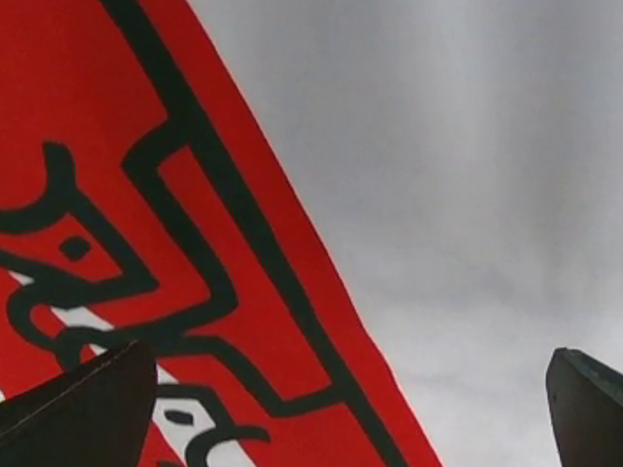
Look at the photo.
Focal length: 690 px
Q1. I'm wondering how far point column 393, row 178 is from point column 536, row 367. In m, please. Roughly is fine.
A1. About 0.07 m.

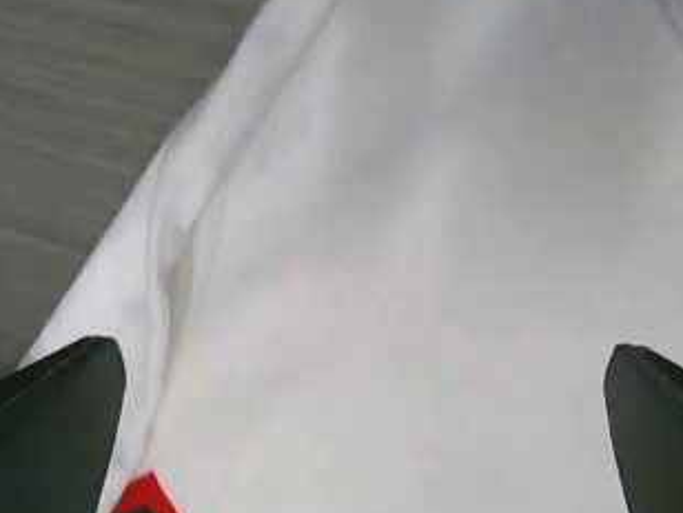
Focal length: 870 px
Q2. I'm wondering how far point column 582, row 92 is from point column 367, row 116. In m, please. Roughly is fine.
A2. About 0.06 m.

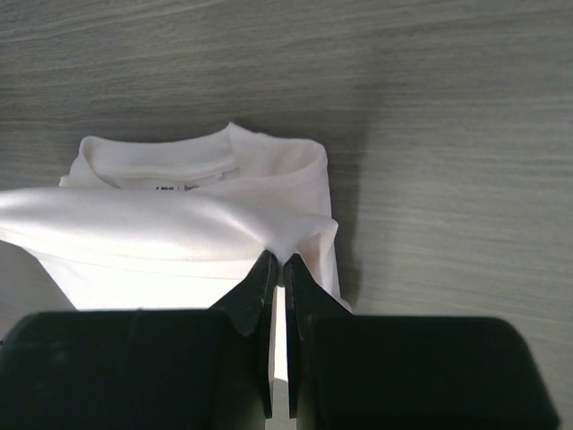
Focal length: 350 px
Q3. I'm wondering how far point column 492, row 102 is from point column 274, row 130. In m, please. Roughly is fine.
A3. About 0.12 m.

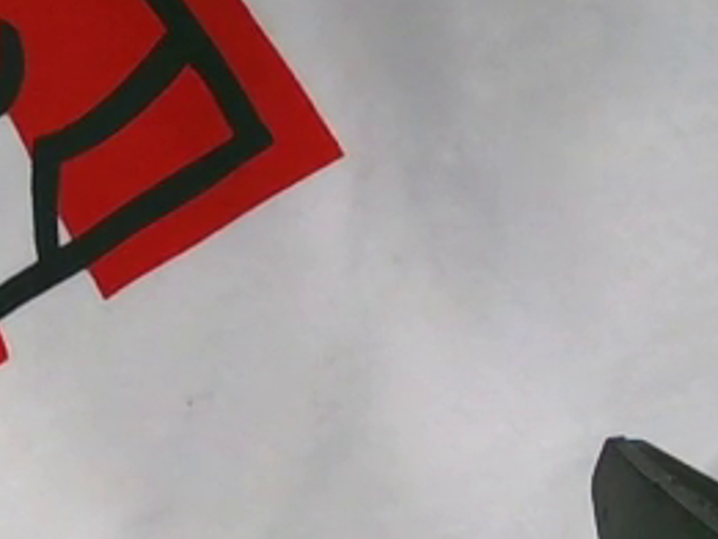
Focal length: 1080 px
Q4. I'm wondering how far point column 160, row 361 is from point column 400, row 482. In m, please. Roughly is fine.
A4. About 0.06 m.

